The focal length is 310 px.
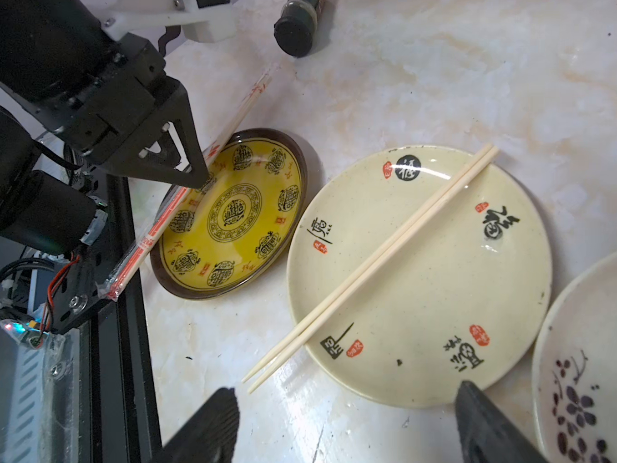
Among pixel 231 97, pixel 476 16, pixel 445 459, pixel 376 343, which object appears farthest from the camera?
pixel 231 97

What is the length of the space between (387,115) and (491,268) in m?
0.149

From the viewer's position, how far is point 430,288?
0.176 meters

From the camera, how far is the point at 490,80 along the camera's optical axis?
0.225 meters

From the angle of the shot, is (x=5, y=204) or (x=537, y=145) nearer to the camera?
(x=537, y=145)

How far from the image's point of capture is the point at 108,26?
182 mm

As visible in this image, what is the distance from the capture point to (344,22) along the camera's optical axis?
1.131ft

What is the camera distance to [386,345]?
173mm

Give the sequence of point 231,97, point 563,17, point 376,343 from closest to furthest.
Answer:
point 376,343, point 563,17, point 231,97

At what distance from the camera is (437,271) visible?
0.178 metres

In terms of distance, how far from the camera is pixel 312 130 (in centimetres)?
28.8

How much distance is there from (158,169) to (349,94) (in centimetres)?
17.6

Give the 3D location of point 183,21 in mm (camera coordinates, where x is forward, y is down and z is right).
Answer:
(204, -124, -78)

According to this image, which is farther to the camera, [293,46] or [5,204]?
[293,46]

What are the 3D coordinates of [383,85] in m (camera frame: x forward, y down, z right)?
(0.274, -0.125, 0.070)

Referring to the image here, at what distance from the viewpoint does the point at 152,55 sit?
0.569ft

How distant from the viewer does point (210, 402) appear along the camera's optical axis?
3.49 inches

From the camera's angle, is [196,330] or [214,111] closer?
[196,330]

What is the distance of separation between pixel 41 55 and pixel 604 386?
0.988 ft

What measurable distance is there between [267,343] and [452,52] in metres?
0.270

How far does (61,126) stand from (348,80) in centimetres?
22.7

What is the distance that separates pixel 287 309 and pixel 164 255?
12.8 centimetres

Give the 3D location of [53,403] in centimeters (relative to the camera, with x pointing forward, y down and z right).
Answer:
(26.9, 12.6, -19.9)
